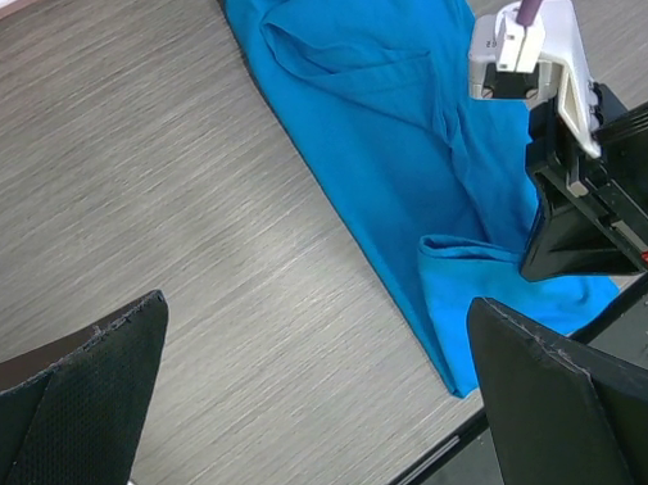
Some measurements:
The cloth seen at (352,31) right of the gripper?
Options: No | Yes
Yes
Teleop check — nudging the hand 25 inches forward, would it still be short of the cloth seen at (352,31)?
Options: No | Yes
No
